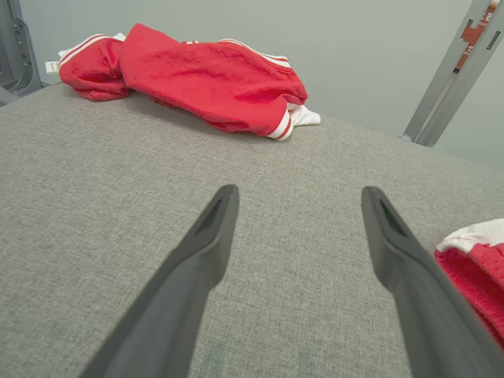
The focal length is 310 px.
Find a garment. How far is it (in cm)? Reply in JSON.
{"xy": [236, 84], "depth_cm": 33.1}
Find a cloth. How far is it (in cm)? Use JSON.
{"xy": [91, 75], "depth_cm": 30.4}
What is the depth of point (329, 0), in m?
0.59
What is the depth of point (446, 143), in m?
0.71
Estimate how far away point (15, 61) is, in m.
0.75
